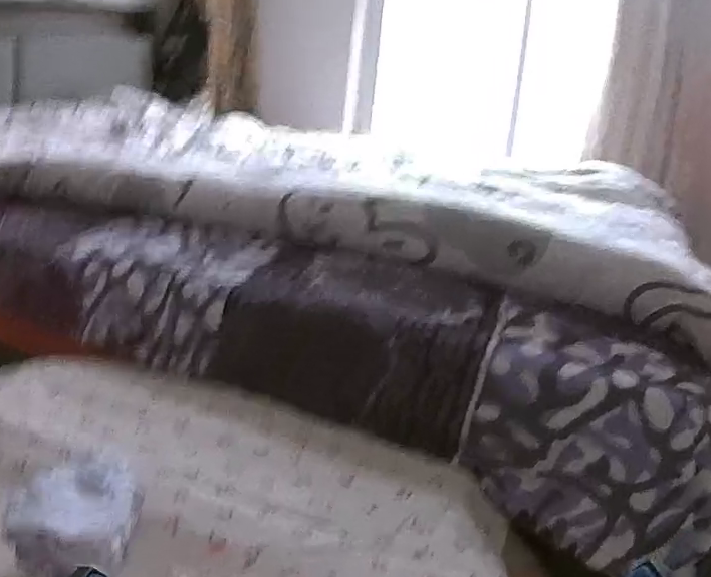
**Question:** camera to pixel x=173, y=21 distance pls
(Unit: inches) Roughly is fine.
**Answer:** 96 inches

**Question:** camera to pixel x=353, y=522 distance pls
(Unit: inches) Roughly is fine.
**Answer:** 17 inches

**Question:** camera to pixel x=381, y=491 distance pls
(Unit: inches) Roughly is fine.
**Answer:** 18 inches

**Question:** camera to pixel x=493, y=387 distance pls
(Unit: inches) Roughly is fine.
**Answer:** 21 inches

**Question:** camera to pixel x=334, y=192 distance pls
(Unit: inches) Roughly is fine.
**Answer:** 31 inches

